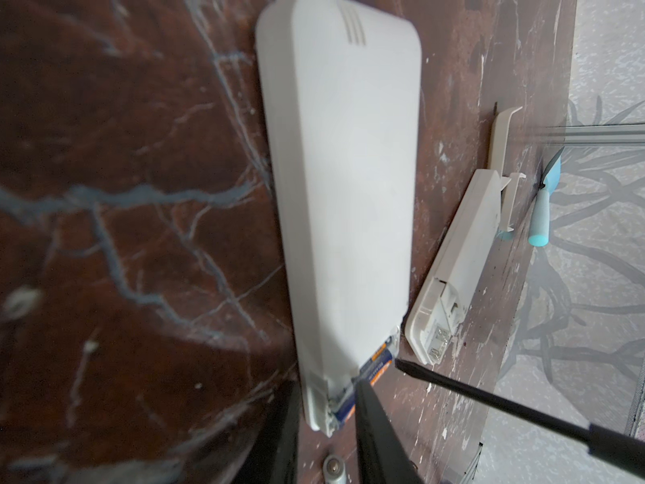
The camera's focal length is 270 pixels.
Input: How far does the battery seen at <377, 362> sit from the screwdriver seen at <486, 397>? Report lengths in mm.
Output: 48 millimeters
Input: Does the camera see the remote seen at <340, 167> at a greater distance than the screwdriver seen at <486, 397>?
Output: Nope
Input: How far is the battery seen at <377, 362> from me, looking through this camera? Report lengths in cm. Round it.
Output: 11 centimeters
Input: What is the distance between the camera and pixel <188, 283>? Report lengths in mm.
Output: 63 millimeters
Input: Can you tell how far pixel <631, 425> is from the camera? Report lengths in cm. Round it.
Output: 44 centimeters
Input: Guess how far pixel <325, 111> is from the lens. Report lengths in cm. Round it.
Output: 6 centimeters
